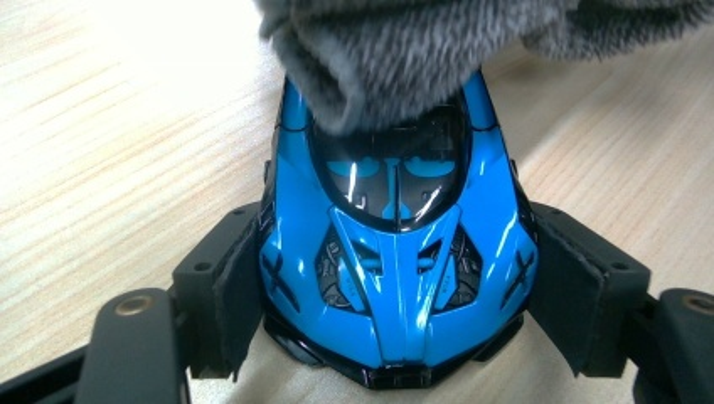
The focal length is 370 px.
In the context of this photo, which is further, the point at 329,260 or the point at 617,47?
the point at 617,47

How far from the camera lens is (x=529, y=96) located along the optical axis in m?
0.142

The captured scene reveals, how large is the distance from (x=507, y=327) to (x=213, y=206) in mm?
92

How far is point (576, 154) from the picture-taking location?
12.9cm

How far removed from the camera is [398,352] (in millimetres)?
71

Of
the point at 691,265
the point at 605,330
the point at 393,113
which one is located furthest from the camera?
the point at 691,265

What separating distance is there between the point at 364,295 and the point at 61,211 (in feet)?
0.349

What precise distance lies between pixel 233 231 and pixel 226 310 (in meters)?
0.018

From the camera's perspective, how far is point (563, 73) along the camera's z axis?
149mm

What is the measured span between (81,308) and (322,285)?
0.248ft

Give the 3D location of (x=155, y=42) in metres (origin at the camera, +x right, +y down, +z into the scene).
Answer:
(-0.088, -0.069, 0.158)

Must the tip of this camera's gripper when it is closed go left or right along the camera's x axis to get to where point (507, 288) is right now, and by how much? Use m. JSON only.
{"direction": "right", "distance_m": 0.021}

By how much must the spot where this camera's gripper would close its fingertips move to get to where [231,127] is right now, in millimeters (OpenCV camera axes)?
(-56, -35, 20)

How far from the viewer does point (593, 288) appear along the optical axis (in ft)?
0.206

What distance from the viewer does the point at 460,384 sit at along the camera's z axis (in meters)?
0.092

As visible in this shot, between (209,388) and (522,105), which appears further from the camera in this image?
(522,105)

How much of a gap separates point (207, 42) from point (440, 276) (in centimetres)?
14.4

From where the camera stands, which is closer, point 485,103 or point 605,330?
point 605,330

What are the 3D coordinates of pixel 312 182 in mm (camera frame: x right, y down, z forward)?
(-10, -5, 83)

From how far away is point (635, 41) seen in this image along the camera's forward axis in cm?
9.7

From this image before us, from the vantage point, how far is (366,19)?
0.084m

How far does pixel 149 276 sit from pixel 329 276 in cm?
6.3

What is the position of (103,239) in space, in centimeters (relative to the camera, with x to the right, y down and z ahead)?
(-7.8, 1.1, 11.1)

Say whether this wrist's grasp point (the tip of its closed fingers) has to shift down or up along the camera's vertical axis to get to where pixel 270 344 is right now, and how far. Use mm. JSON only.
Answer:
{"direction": "down", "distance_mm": 30}

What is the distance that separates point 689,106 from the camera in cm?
14.0

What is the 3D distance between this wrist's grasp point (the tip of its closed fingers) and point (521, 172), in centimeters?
5.1

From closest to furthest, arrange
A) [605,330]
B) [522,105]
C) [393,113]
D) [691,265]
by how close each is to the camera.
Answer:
[605,330] < [393,113] < [691,265] < [522,105]
